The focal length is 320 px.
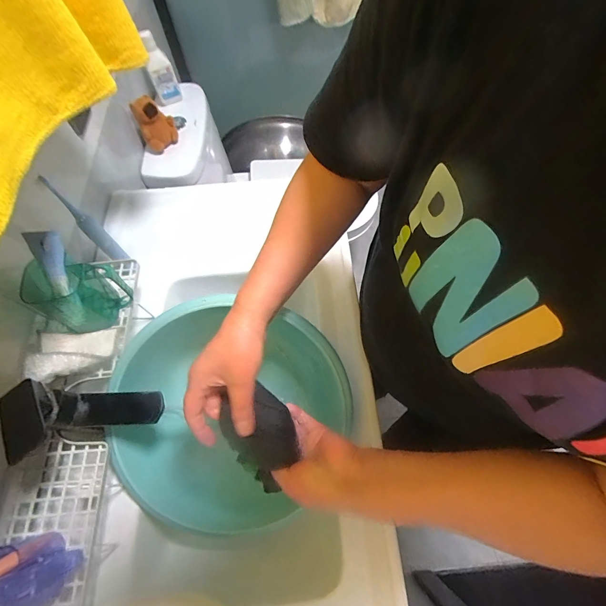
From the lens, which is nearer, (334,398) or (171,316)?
(171,316)

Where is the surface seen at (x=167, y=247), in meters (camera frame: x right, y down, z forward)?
(-0.299, -0.121, 0.710)

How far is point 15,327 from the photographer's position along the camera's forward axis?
0.498 metres

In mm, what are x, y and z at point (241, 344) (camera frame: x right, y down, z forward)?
(-63, 43, 330)

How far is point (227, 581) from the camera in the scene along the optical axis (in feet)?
1.340

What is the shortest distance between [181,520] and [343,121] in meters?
0.545

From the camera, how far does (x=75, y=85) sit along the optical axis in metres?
0.316

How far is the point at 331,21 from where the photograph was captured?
99.4 cm

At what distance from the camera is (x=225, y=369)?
0.328m

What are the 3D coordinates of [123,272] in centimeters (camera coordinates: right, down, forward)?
(-30.4, -5.2, 54.4)

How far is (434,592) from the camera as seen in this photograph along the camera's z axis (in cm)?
83.1

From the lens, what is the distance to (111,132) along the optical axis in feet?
2.313

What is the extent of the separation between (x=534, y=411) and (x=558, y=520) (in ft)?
0.424

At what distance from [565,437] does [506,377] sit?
0.145 feet

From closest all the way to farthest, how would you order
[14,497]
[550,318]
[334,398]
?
[550,318], [14,497], [334,398]

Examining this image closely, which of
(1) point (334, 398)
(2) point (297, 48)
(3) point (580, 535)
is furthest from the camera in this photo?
(2) point (297, 48)

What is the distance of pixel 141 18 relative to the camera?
2.598ft

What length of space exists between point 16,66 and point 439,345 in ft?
1.394

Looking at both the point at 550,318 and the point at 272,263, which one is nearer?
the point at 550,318

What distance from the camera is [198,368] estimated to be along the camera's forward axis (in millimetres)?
334

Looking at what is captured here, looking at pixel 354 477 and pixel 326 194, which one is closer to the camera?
pixel 354 477

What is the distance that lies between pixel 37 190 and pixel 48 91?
0.187 meters

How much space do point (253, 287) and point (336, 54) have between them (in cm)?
114.4
